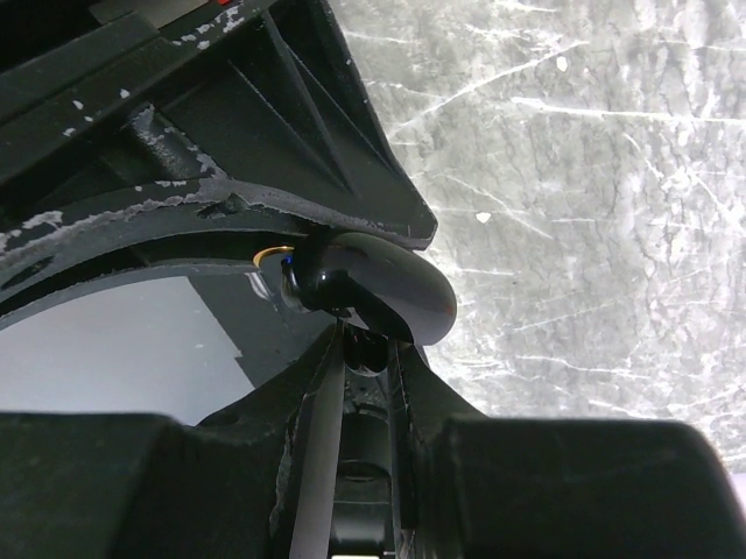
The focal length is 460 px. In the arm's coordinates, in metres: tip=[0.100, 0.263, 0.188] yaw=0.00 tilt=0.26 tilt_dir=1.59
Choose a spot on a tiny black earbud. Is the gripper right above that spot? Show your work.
Tiny black earbud: at (356, 276)
Going straight down, the gripper lands at: (377, 146)
Gap right in the image ~ 0.000 m
Gap up in the image ~ 0.038 m (measured parallel to the ground, though from here the point appears below the landing spot)
Image right, in the arm's axes = (cos(yaw), sin(yaw)) = (cos(0.00), sin(0.00)) = (1.000, 0.000)
Image up, in the arm's axes = (-sin(yaw), cos(yaw)) = (0.000, 1.000)
Move = gap right * image right + gap up * image up = 0.000 * (1.000, 0.000) + 0.038 * (0.000, 1.000) = (0.000, 0.038) m
Goal = tip + move = (0.100, 0.263) + (0.000, 0.038) = (0.100, 0.301) m
Distance to move = sqrt(0.000**2 + 0.038**2) = 0.038 m
Lined up (within 0.02 m)? 0.038 >= 0.02, so no
